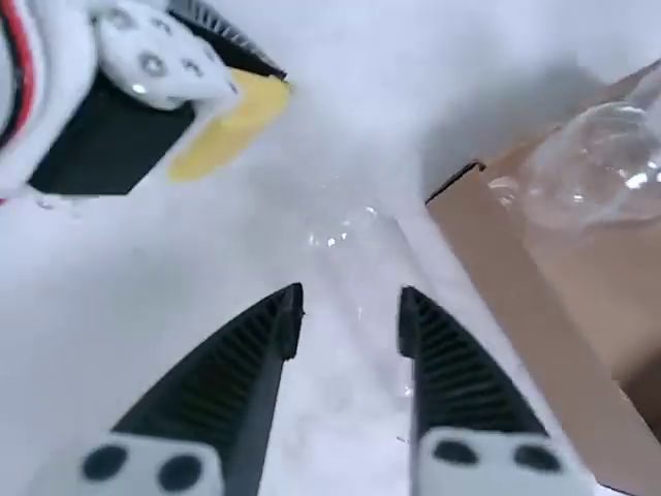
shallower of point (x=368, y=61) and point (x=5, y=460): point (x=5, y=460)
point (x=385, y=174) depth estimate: 9.4 inches
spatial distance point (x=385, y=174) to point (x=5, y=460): 7.9 inches
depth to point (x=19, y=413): 7.0 inches
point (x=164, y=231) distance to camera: 8.2 inches
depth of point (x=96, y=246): 7.9 inches
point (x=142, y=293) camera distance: 7.8 inches
